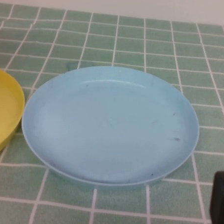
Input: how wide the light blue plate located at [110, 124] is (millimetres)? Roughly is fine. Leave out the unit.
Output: 190
